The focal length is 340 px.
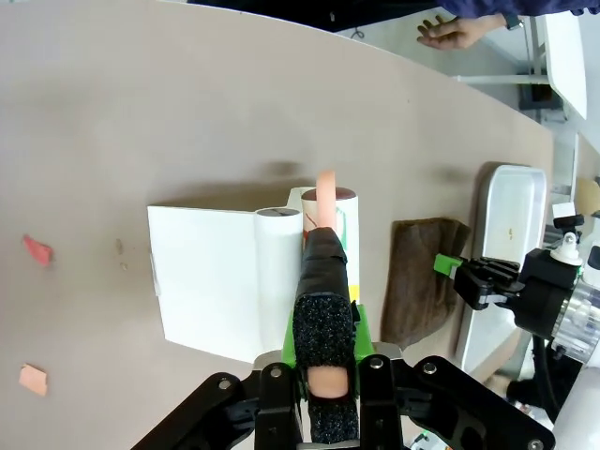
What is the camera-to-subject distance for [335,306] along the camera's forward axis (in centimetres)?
10.8

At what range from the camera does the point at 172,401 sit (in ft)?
0.833

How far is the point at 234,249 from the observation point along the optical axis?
196mm

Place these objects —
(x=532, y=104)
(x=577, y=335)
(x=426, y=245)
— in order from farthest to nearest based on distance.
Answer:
(x=532, y=104), (x=426, y=245), (x=577, y=335)

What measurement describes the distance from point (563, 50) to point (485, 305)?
3.542 feet

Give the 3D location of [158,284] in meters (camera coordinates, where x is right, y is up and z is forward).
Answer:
(-0.106, -0.030, 0.226)

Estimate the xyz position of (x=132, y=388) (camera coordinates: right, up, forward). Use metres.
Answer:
(-0.140, -0.117, 0.231)

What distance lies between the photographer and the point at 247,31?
22.0cm

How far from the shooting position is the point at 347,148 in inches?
11.84

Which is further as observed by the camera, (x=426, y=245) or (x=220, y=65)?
(x=426, y=245)

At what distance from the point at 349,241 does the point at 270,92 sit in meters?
0.130

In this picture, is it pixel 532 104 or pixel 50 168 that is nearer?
pixel 50 168

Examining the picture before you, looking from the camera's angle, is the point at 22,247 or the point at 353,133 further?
the point at 353,133

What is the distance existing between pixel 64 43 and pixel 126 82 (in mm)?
55

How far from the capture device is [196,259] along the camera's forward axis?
208mm

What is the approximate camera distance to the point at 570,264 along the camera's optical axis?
0.264 meters

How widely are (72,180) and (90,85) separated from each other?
0.062 meters

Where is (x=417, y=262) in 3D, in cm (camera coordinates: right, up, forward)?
(13.1, -2.4, 38.6)

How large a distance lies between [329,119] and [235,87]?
0.090 meters

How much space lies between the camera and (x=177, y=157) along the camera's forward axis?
0.713 ft

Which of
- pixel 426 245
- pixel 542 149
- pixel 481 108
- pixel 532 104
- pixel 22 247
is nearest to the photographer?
pixel 22 247

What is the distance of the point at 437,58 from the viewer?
151.9 cm

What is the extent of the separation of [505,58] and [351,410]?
277.3cm
